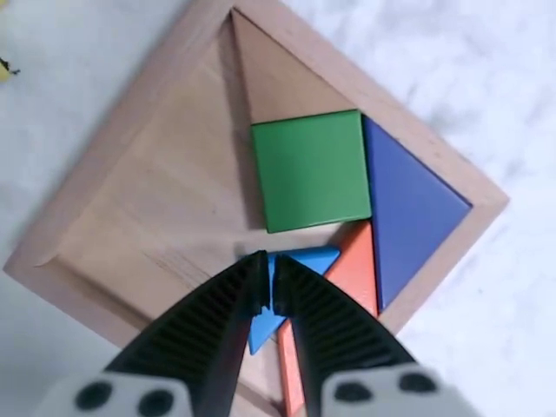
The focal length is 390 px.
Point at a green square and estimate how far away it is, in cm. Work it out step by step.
Position in the image: (311, 164)
Edges: (259, 179), (365, 163)
Size in the image = sqrt((365 - 259)**2 + (179 - 163)**2) = 107 px
Actual size ~ 3.4 cm
Distance from the camera = focal length * actual size / size in the image = 390 * 3.4 / 107 = 12.4 cm
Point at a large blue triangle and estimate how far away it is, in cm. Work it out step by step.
Position in the image: (418, 210)
Edges: (373, 214), (469, 205)
Size in the image = sqrt((469 - 373)**2 + (214 - 205)**2) = 96 px
Actual size ~ 3.3 cm
Distance from the camera = focal length * actual size / size in the image = 390 * 3.3 / 96 = 13.4 cm
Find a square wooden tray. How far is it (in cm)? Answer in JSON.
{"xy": [155, 210], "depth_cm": 13.1}
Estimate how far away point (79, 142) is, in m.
0.126
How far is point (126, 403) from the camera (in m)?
0.069
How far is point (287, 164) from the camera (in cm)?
12.3
